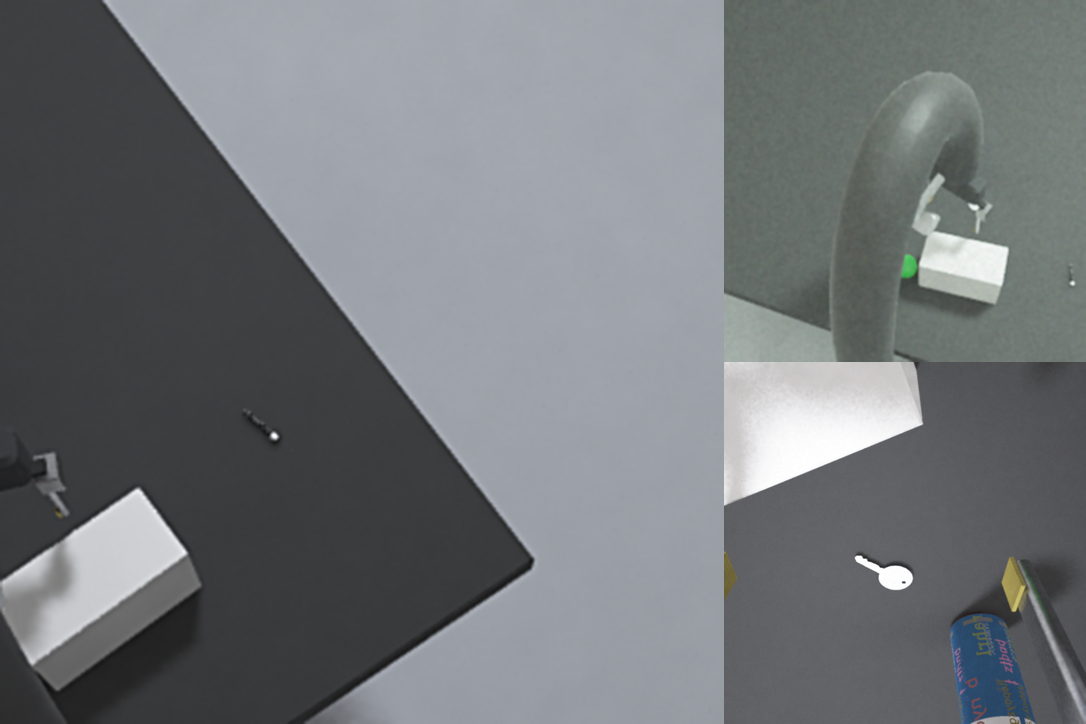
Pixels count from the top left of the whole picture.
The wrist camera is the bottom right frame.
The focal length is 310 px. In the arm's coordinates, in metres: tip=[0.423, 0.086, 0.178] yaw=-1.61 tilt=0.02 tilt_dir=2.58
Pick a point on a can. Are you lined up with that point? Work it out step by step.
Can: pixel (988, 672)
Going straight down, the gripper lands at: (884, 459)
Error right in the image ~ 0.080 m
Error up in the image ~ -0.140 m
Image right, in the arm's axes = (cos(yaw), sin(yaw)) = (cos(-1.61), sin(-1.61)) = (-0.039, -0.999)
Image up, in the arm's axes = (-sin(yaw), cos(yaw)) = (0.999, -0.039)
Move = error right * image right + error up * image up = 0.080 * (-0.039, -0.999) + (-0.140) * (0.999, -0.039) = (-0.143, -0.074) m
Goal = tip + move = (0.423, 0.086) + (-0.143, -0.074) = (0.280, 0.012) m
Length of the move = sqrt((-0.143)**2 + (-0.074)**2) = 0.161 m
Lined up (within 0.02 m)? 0.161 >= 0.02, so no
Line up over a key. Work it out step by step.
Key: pixel (889, 573)
Going straight down, the gripper lands at: (884, 459)
Error right in the image ~ 0.003 m
Error up in the image ~ -0.093 m
Image right, in the arm's axes = (cos(yaw), sin(yaw)) = (cos(-1.61), sin(-1.61)) = (-0.039, -0.999)
Image up, in the arm's axes = (-sin(yaw), cos(yaw)) = (0.999, -0.039)
Move = error right * image right + error up * image up = 0.003 * (-0.039, -0.999) + (-0.093) * (0.999, -0.039) = (-0.093, 0.001) m
Goal = tip + move = (0.423, 0.086) + (-0.093, 0.001) = (0.330, 0.087) m
Length of the move = sqrt((-0.093)**2 + 0.001**2) = 0.093 m
Already lined up (within 0.02 m)? 0.093 >= 0.02, so no
